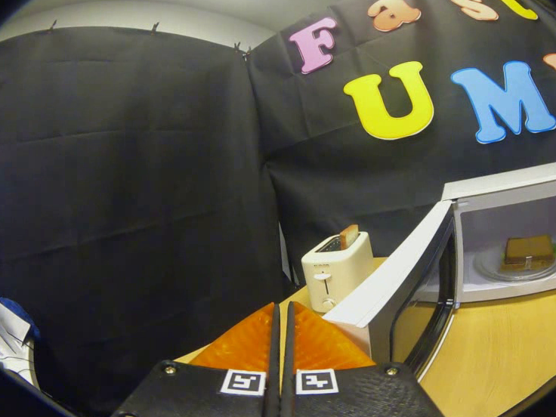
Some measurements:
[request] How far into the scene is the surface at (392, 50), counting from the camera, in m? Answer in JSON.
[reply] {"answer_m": 0.673}
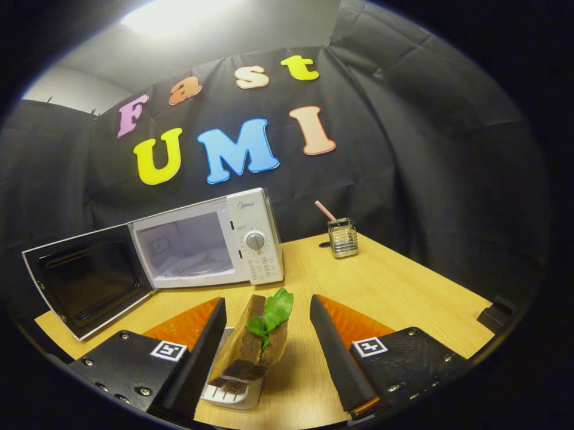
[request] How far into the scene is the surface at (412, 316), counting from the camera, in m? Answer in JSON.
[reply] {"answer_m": 0.208}
